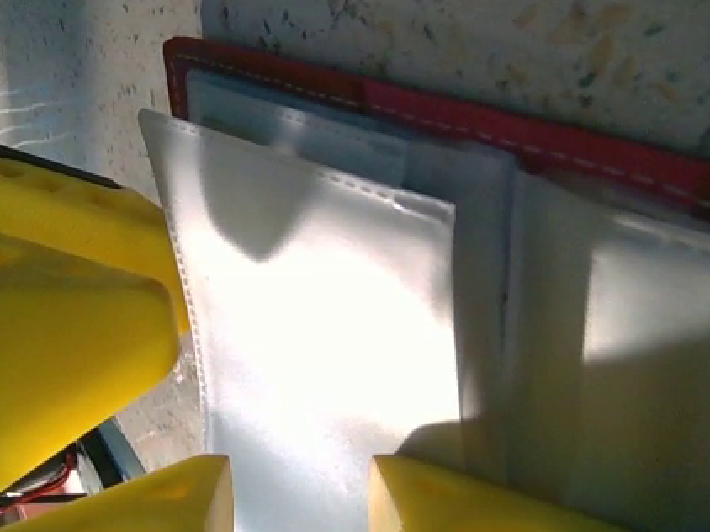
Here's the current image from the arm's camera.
Judge whether pixel (556, 512) lies more than 1.2 inches away from the camera. Answer yes or no.
Yes.
Camera-to-pixel (551, 197) range, in inches? Digits only.
2.5
What's the distance to pixel (557, 214) from the camera position, in inches? Digits only.
2.5
Of pixel (498, 438) and pixel (244, 187), which one is farther from the camera?
pixel (244, 187)
Taking depth into account, what's the distance between pixel (244, 187) and pixel (34, 297), in inches? Digits only.
1.4
Please give distance of pixel (556, 512) from pixel (551, 197). Give it in inches. Digits only.
1.4
